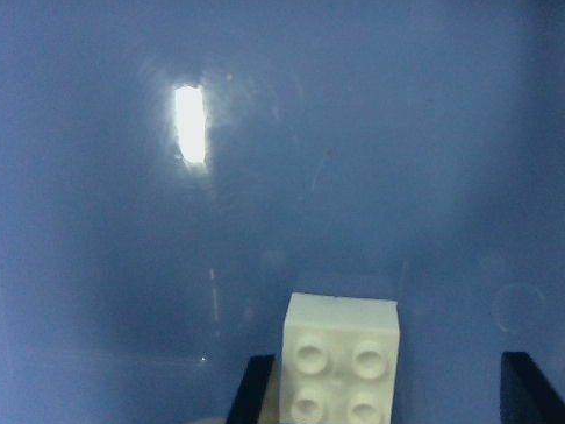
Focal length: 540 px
<question>Should the end effector go left or right so it's aligned with the white block? Tell me briefly.</question>
<answer>Going by the photo, left.</answer>
<question>Wrist camera view: which way, up or down, to aim the gripper at the white block? Tell me briefly.</question>
<answer>Up, in the image.</answer>
